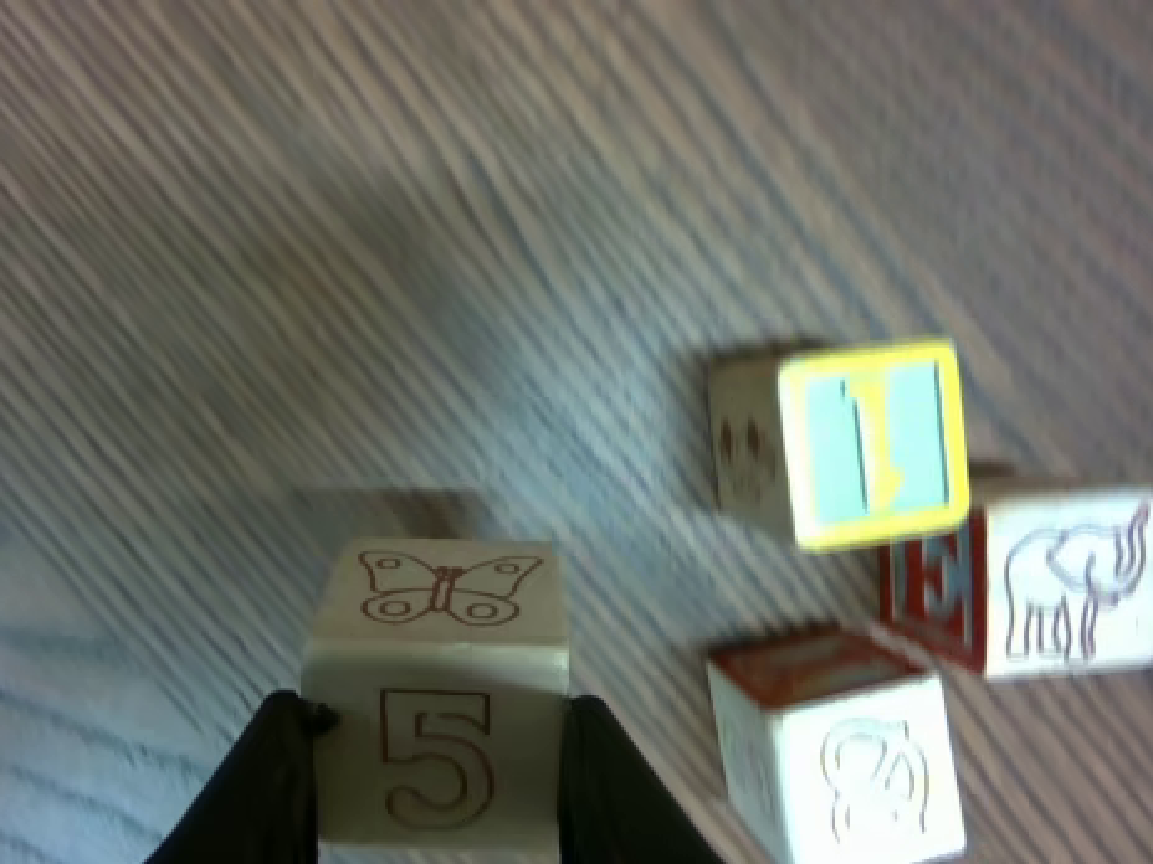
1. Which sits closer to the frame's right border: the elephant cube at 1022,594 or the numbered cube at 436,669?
The elephant cube
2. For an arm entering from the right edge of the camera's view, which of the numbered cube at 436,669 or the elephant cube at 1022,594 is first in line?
The elephant cube
